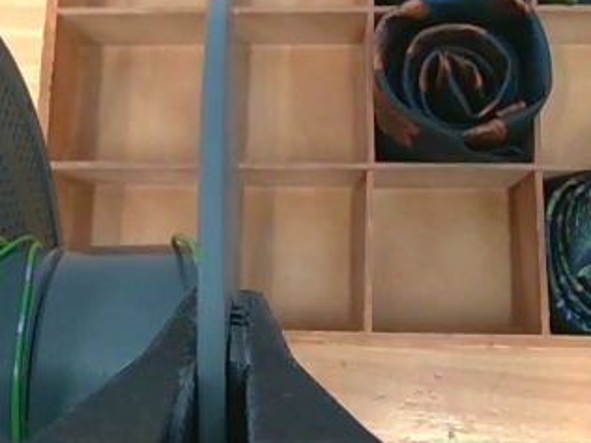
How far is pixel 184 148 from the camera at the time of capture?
45.5cm

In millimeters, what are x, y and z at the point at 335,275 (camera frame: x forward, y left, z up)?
(442, -22, -29)

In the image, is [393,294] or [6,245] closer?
[6,245]

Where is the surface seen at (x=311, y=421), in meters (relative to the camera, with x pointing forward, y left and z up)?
(0.087, -0.002, -0.021)

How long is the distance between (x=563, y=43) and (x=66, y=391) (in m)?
0.38

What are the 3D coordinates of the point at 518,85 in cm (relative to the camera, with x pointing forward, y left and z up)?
(40.8, -11.2, 6.9)

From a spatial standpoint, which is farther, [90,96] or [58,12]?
[90,96]

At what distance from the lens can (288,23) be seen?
0.43 meters

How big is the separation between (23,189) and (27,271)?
1.54 inches

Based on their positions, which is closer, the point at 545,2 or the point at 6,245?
the point at 6,245

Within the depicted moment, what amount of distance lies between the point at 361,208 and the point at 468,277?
0.239 ft

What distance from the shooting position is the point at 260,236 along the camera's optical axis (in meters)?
0.45

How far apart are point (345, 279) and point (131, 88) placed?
0.16 metres

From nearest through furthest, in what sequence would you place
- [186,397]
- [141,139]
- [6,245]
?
[186,397], [6,245], [141,139]

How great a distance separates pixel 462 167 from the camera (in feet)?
1.33

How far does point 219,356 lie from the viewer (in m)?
0.11

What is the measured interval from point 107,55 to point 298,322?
19.1 centimetres

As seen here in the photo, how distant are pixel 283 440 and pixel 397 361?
0.37 m

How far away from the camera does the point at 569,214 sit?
390 millimetres

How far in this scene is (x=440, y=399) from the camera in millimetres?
434

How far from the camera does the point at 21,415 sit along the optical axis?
0.15m

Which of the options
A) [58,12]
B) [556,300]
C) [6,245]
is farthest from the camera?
[58,12]

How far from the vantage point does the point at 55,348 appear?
157 mm
